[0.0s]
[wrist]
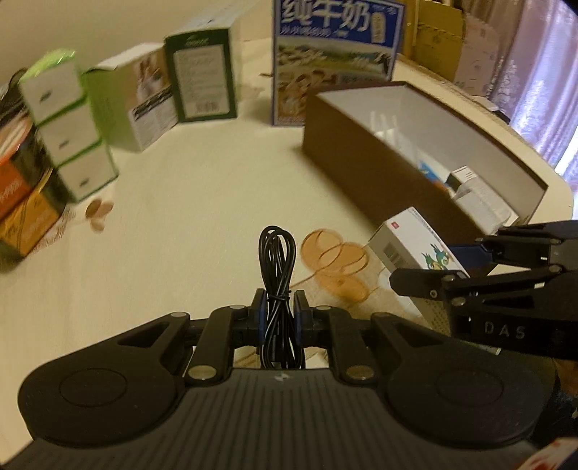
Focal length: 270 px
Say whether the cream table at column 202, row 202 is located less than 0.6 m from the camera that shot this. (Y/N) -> Y
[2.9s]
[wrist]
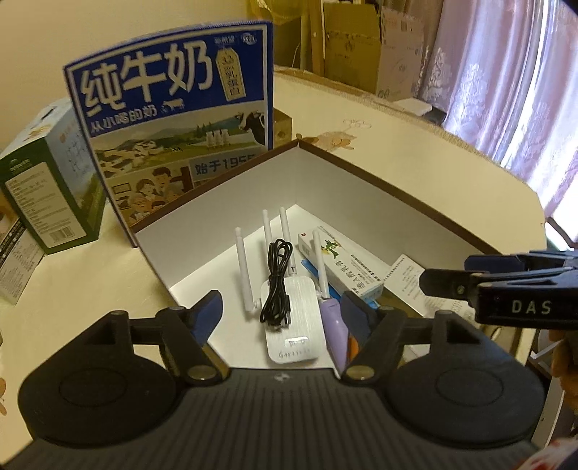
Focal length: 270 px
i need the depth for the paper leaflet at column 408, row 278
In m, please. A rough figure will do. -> The photo places the paper leaflet at column 408, row 278 at a depth of 0.29 m.
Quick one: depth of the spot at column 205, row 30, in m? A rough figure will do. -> In this image, the depth of the spot at column 205, row 30 is roughly 0.20 m.
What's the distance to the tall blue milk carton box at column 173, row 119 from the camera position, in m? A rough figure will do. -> By my estimate, the tall blue milk carton box at column 173, row 119 is 0.26 m from the camera.
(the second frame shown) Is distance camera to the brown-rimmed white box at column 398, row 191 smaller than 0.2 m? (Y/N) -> N
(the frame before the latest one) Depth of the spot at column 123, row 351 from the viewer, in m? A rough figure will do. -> By my estimate, the spot at column 123, row 351 is 0.06 m from the camera.
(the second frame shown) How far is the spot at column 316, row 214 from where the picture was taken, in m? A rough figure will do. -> Relative to the camera, the spot at column 316, row 214 sits at a depth of 0.41 m.
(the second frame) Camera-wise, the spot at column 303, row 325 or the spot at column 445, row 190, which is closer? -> Of the spot at column 445, row 190 and the spot at column 303, row 325, the one nearer the lens is the spot at column 303, row 325.
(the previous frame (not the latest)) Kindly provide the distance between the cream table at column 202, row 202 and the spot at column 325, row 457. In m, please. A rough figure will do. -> From the cream table at column 202, row 202 to the spot at column 325, row 457 it is 0.37 m.
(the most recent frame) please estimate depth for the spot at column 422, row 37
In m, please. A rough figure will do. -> The depth of the spot at column 422, row 37 is 0.86 m.
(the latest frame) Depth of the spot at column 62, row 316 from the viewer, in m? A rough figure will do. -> The depth of the spot at column 62, row 316 is 0.28 m.
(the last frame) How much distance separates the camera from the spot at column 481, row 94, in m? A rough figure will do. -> Measured from the camera, the spot at column 481, row 94 is 1.04 m away.
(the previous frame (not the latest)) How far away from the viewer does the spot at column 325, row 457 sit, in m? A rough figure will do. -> From the lens, the spot at column 325, row 457 is about 0.04 m away.
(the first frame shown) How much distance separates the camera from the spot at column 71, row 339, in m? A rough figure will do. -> The spot at column 71, row 339 has a depth from the camera of 0.23 m.
